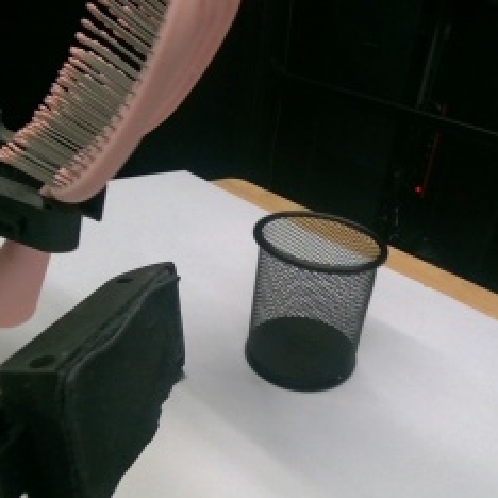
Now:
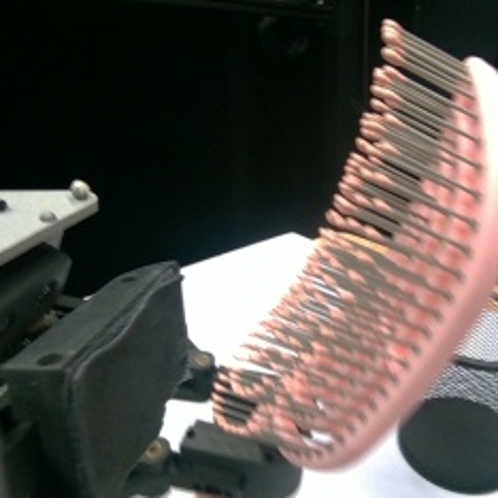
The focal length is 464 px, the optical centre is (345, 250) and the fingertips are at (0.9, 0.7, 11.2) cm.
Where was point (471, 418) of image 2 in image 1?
[315, 334]
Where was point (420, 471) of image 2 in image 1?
[259, 371]
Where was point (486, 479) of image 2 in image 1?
[318, 380]
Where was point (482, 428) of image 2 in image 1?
[322, 340]
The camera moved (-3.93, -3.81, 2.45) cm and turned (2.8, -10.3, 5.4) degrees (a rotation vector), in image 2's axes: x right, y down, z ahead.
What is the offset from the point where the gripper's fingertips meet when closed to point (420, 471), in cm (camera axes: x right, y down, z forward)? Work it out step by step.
Match in image 1: (259, 371)
Lens distortion: small
Corrected for the turn = (259, 371) rotated by (-2.8, 10.3, -5.4) degrees = (355, 397)
Shift in y = 397 - 471 = -74 px
Pixels from centre = 397 - 250 = 147 px
Depth = (focal length * move down - pixels from centre * move ahead) / shift = (464 * (-3.81) - 147 * 2.45) / (-74) = (-1767.84 - 360.15) / (-74) = -2127.99 / (-74) = 28.8 cm
Right of the camera = (x - centre x) * depth / focal length = (420 - 345) * 28.8 / 464 = 4.7 cm
Down from the camera = (y - centre y) * depth / focal length = (471 - 250) * 28.8 / 464 = 13.7 cm
Offset = (right, down, depth) - fingertips = (4.7, 13.7, 28.8) - (0.9, 0.7, 11.2) = (3.8, 13.0, 17.6) cm
If I closed now, would that point be between the fingertips? no
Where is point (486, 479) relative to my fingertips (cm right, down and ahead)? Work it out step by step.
Match in image 1: (318, 380)
Lens distortion: small
Corrected for the turn = (318, 380) rotated by (-2.8, 10.3, -5.4) degrees = (416, 404)
Shift in y = 404 - 479 = -75 px
Pixels from centre = 404 - 250 = 154 px
Depth = (focal length * move down - pixels from centre * move ahead) / shift = (464 * (-3.81) - 154 * 2.45) / (-75) = (-1767.84 - 377.3) / (-75) = -2145.14 / (-75) = 28.6 cm
Right of the camera ≈ 8.8 cm
Down from the camera ≈ 14.3 cm
Offset = (right, down, depth) - fingertips = (8.8, 14.3, 28.6) - (0.9, 0.7, 11.2) = (7.9, 13.6, 17.4) cm
If I closed now, would that point be between the fingertips? no
